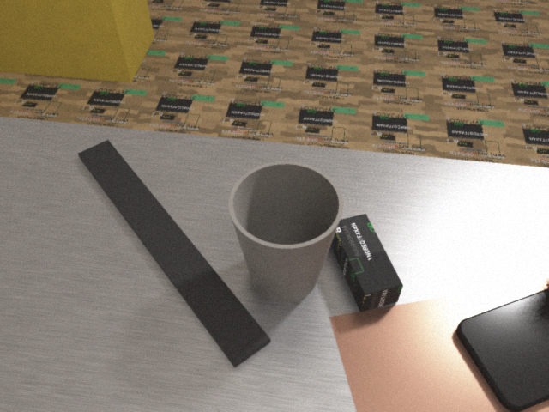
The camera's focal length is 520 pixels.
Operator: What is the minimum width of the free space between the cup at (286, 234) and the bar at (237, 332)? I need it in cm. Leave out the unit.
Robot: 1.7
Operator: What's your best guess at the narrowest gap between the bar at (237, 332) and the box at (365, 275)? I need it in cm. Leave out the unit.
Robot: 7.3
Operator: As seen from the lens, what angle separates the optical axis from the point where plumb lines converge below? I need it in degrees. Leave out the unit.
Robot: 40
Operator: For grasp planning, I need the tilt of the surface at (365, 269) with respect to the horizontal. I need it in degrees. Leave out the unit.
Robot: 0
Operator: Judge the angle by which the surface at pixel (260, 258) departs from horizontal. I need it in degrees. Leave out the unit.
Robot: 82
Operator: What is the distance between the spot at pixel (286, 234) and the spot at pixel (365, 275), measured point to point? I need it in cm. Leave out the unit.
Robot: 7.5
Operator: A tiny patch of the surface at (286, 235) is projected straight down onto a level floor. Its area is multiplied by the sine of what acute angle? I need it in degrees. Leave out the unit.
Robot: 8
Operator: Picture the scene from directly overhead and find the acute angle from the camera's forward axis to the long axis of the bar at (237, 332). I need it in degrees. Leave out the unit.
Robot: 37
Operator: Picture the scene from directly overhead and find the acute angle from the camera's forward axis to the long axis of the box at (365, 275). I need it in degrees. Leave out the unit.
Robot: 16
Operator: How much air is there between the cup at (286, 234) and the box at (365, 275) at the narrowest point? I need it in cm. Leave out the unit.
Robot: 1.4
